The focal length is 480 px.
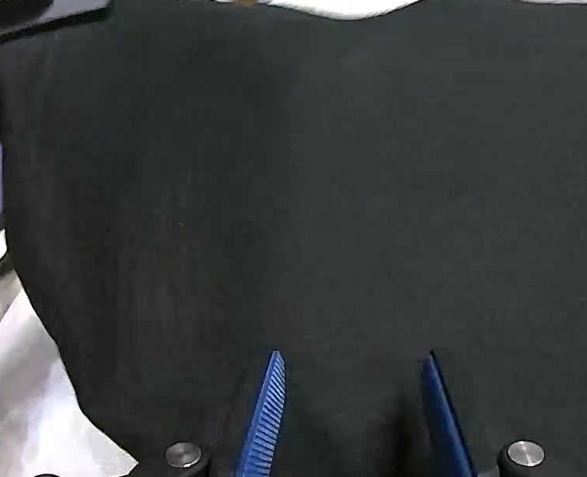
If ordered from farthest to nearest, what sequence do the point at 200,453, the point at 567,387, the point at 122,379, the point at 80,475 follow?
1. the point at 80,475
2. the point at 122,379
3. the point at 567,387
4. the point at 200,453

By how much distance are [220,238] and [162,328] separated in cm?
4.1

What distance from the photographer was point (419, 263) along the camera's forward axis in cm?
16.5

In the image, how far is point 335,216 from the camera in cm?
18.6

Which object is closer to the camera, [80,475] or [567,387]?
[567,387]

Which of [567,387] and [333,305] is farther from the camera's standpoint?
[333,305]

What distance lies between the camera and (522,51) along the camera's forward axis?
224 mm

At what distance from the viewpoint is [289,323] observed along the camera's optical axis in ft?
0.54

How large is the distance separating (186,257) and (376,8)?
0.35 m

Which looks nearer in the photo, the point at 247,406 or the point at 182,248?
the point at 247,406

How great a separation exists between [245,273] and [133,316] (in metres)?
0.04

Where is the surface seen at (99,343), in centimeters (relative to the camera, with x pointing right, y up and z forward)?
(-7.2, -3.8, 16.4)

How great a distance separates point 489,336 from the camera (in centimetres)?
14.2

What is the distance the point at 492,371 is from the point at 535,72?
0.520 ft

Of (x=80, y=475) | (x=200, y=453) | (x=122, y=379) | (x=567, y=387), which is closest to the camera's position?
(x=200, y=453)

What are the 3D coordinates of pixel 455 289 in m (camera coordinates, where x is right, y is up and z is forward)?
(0.055, -0.017, 0.155)

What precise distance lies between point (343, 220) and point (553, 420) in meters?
0.10

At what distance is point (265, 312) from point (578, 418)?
110 mm

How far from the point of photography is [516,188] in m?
0.17

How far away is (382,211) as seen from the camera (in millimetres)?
183

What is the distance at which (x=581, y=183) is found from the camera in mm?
163

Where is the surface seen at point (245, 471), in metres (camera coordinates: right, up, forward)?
(-0.009, -0.041, 0.078)

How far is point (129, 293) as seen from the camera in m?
0.17
